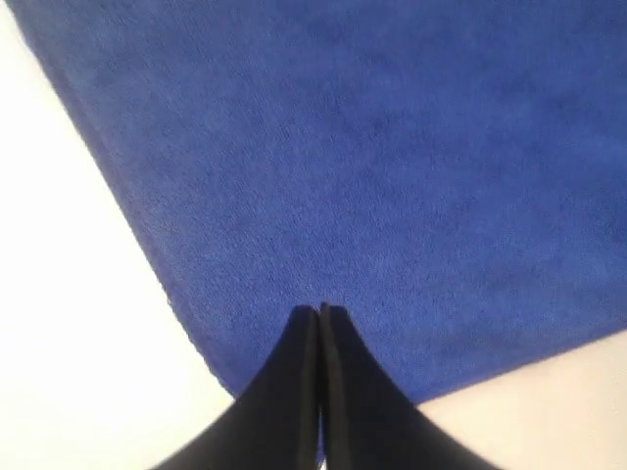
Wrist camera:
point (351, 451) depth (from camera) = 0.062 m
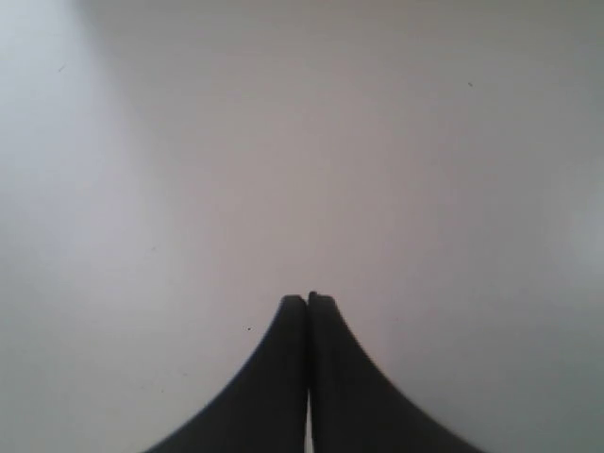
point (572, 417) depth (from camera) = 0.206 m
